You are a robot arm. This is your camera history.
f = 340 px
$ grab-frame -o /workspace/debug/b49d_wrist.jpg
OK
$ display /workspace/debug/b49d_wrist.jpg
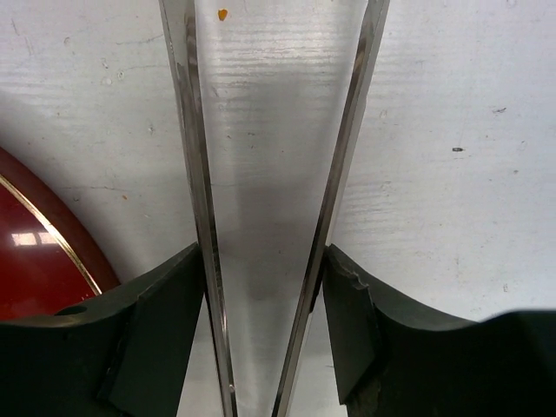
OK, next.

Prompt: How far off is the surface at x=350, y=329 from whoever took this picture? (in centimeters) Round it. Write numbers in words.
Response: Nine centimetres

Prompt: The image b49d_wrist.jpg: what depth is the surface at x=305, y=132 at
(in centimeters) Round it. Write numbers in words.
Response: Fourteen centimetres

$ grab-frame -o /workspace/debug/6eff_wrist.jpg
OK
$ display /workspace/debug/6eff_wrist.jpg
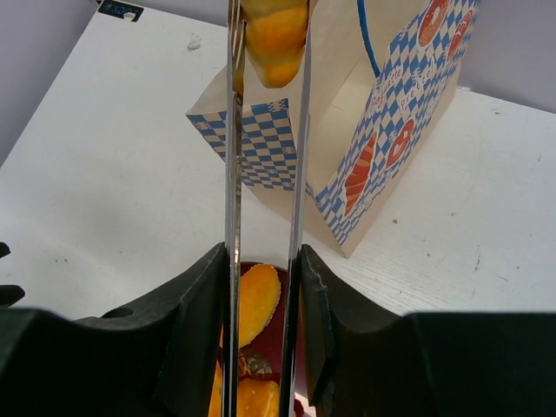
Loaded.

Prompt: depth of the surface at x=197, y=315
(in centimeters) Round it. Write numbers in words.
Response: Nine centimetres

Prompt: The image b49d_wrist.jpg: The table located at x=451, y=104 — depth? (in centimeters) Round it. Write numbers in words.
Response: Fourteen centimetres

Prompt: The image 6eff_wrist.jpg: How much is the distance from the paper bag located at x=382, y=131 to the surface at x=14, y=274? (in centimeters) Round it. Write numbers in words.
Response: Sixty-five centimetres

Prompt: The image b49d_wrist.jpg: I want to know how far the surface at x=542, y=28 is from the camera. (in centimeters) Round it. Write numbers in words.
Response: Thirteen centimetres

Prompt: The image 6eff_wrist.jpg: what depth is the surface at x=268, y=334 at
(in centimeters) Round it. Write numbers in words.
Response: Forty-six centimetres

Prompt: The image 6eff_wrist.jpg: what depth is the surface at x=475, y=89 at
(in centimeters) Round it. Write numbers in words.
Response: Forty-eight centimetres

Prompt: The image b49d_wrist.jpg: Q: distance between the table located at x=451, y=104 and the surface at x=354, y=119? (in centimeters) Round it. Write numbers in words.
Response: Four centimetres

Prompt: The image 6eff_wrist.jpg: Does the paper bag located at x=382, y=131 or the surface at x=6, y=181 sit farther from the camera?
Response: The surface at x=6, y=181

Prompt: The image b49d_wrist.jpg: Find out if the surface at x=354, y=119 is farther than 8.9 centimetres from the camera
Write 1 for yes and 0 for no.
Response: 1

